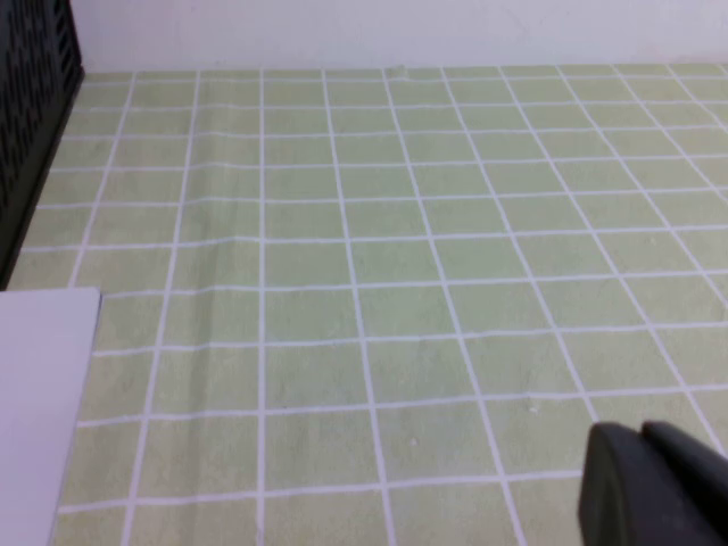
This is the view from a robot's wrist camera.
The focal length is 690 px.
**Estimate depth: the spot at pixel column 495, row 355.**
328 mm

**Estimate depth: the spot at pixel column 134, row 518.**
256 mm

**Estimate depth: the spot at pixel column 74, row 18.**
487 mm

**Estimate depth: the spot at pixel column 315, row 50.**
530 mm

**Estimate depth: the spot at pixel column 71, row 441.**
276 mm

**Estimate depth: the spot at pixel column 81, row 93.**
489 mm

